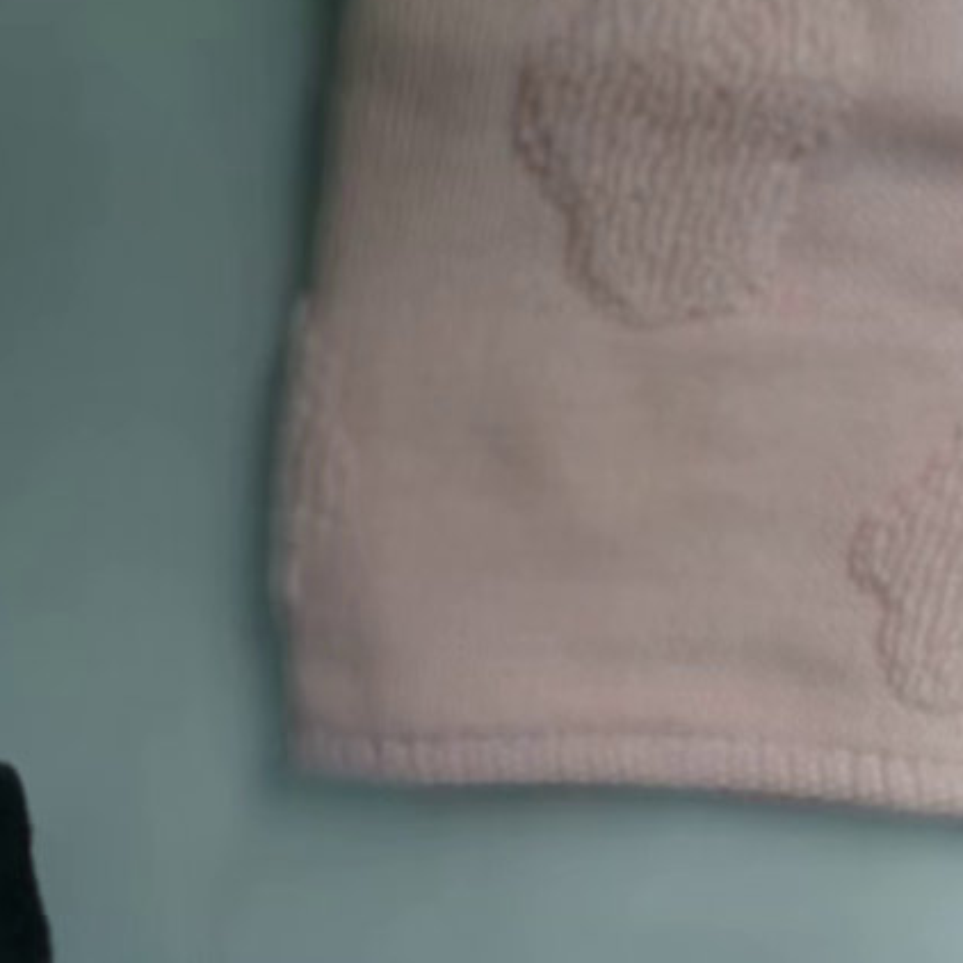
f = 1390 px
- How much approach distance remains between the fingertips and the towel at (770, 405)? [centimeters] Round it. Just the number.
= 5
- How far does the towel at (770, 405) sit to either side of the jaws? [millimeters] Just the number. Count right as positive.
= 27
